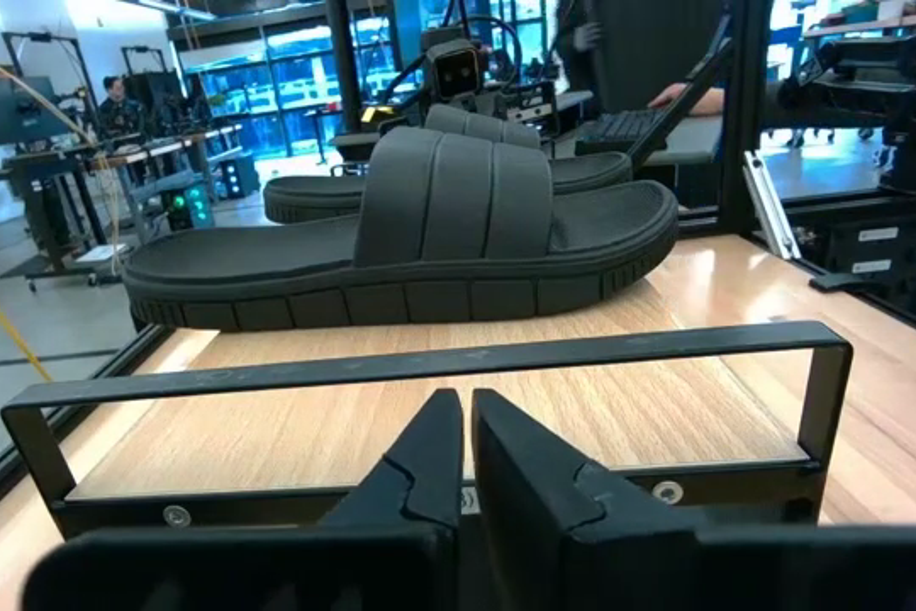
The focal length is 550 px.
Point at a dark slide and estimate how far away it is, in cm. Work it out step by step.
Location: (469, 246)
Edge pixels: (396, 130), (404, 321)
Size in the image = √((404 - 396)² + (321 - 130)²) = 191 px
True size ≈ 7.2 cm
Depth = focal length · true size / size in the image = 550 · 7.2 / 191 = 20.7 cm
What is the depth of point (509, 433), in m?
0.083
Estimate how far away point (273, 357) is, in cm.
19.5
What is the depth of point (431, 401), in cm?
9.8
